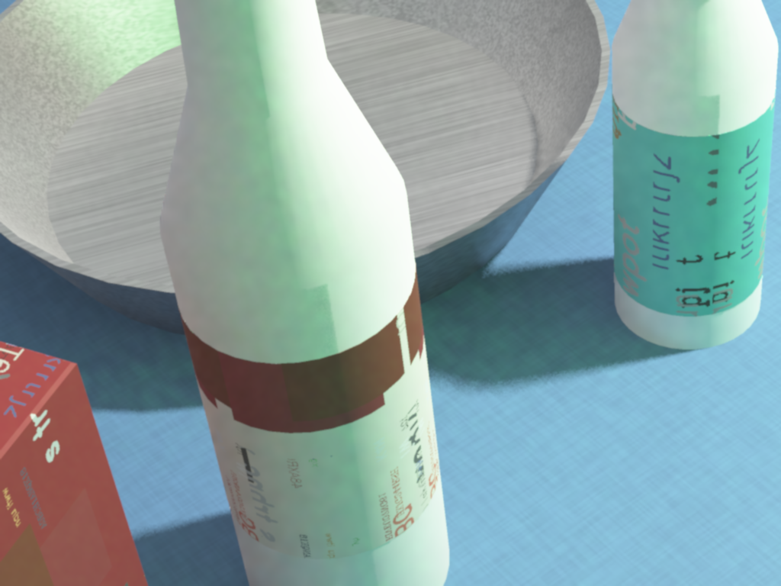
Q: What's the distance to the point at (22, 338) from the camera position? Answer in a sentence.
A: I'd estimate 58.9 centimeters.
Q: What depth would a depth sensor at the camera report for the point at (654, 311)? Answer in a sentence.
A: It's about 54.7 centimeters away.
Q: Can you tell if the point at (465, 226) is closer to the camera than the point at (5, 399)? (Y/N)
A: N
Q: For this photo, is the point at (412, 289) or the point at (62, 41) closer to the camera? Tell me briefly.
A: Closer: the point at (412, 289)
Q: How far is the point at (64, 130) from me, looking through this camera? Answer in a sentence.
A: The camera is 66.5 centimeters from the point at (64, 130).
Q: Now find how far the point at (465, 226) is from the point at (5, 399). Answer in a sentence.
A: I'd say 27.4 centimeters.
